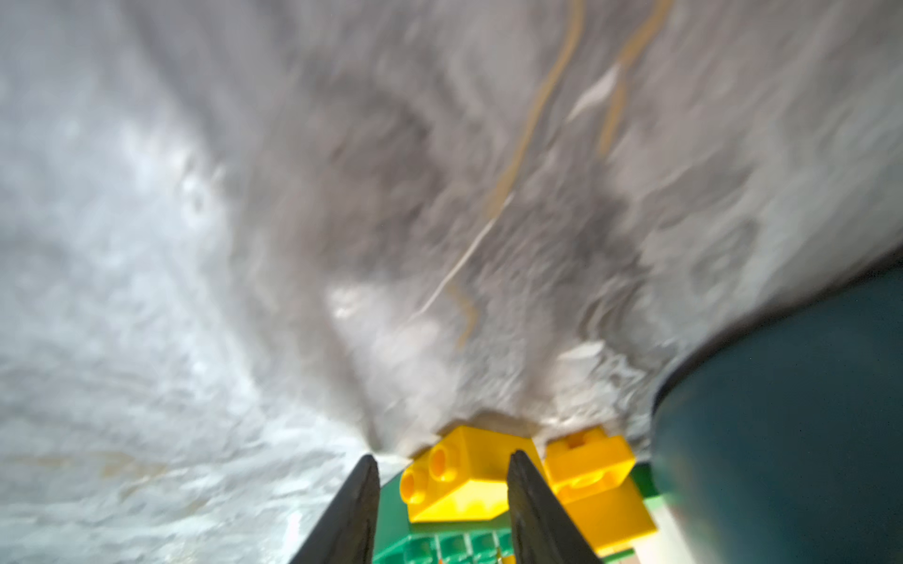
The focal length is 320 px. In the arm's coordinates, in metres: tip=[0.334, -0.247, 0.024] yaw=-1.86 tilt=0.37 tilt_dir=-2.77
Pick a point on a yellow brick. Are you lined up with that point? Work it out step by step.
Yellow brick: pixel (469, 488)
Where the gripper would land: (439, 474)
Offset right in the picture ≈ 0.007 m
Offset up in the picture ≈ 0.001 m
Picture right, in the arm's axes = (cos(yaw), sin(yaw)) = (cos(-1.86), sin(-1.86)) = (-0.285, -0.958)
Picture up, in the arm's axes = (-sin(yaw), cos(yaw)) = (0.958, -0.285)
Move = offset right × picture right + offset up × picture up = 0.007 × (-0.285, -0.958) + 0.001 × (0.958, -0.285) = (-0.001, -0.007) m
Target = tip + move = (0.334, -0.247) + (-0.001, -0.007) = (0.333, -0.254) m
Distance to move = √((-0.001)² + (-0.007)²) = 0.007 m
Lined up (within 0.02 m)? 0.007 < 0.02, so yes
